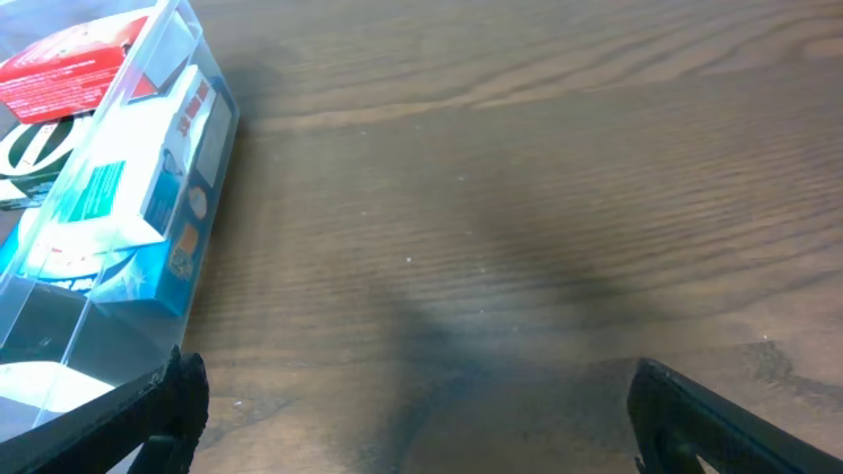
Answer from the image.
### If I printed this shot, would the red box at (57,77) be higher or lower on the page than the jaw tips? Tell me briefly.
The red box at (57,77) is higher in the shot.

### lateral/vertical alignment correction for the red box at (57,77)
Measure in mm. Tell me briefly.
The offset is 195 mm to the left and 54 mm up.

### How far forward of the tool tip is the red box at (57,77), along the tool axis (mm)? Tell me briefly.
169 mm along the approach axis.

